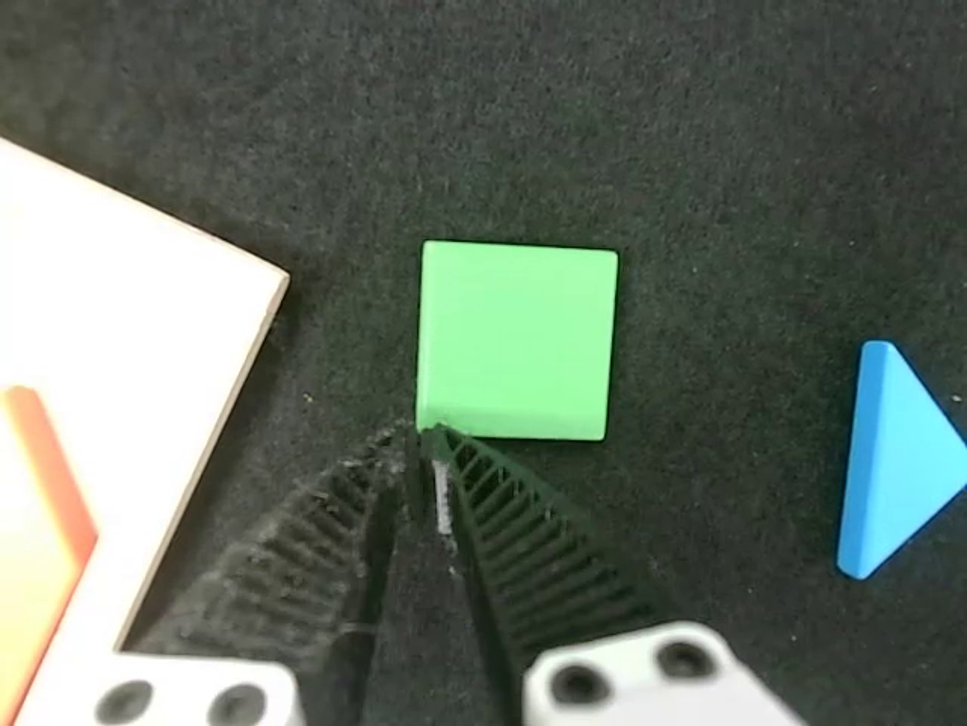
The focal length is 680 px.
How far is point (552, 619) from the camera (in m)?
0.09
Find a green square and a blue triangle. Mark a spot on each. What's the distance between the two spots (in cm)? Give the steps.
Green square: at (520, 339), depth ≈ 12.8 cm
Blue triangle: at (892, 463), depth ≈ 13.6 cm
Offset in the image plane ≈ 7.8 cm
Depth offset = 13.6 - 12.8 = 0.8 cm
Distance = √(offset in the image plane² + depth offset²) = √(7.8² + 0.8²) = 7.8 cm
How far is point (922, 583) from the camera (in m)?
0.15
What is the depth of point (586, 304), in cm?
12.8
